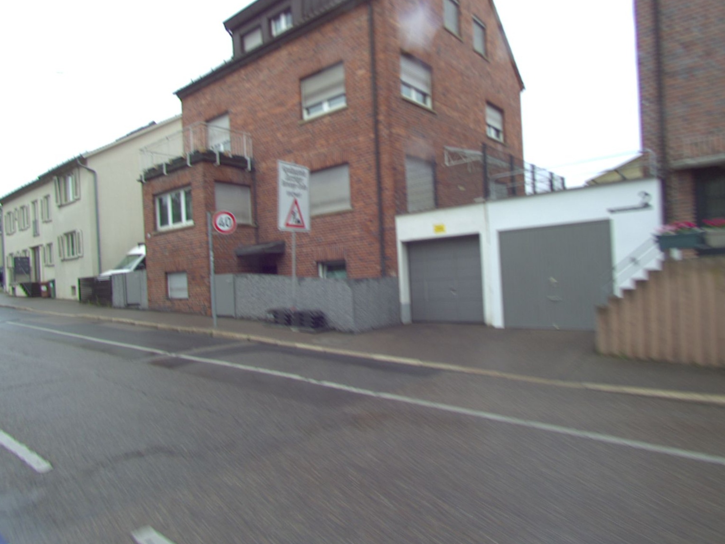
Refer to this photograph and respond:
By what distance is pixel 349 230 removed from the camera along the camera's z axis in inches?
530

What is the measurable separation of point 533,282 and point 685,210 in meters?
2.97

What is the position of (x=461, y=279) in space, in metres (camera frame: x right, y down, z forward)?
(2.42, 0.17, 11.79)

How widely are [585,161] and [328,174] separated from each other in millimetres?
6995

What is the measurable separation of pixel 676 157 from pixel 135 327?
44.9 ft

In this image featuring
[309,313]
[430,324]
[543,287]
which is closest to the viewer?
[543,287]

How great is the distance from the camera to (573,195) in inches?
388

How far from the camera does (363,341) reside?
10.1 metres

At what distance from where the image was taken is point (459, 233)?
37.5ft

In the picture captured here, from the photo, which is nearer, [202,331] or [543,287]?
[543,287]

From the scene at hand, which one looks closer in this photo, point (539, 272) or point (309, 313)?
point (539, 272)

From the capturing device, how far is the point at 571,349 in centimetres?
823

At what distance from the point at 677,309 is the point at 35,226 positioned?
33487 mm

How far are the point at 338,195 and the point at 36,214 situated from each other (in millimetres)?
25155

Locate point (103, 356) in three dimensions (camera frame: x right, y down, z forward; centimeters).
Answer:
(-1211, 381, 2152)

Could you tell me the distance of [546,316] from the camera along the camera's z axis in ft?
33.6

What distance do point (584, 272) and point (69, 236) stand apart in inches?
914

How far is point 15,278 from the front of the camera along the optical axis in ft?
93.8

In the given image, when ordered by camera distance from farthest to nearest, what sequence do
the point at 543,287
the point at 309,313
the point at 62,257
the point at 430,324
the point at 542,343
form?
the point at 62,257, the point at 430,324, the point at 309,313, the point at 543,287, the point at 542,343

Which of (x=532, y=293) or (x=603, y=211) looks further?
(x=532, y=293)

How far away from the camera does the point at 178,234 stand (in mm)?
15344

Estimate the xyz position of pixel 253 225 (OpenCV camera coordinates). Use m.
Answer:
(-3.69, -1.53, 15.90)

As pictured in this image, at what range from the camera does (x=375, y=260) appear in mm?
12919
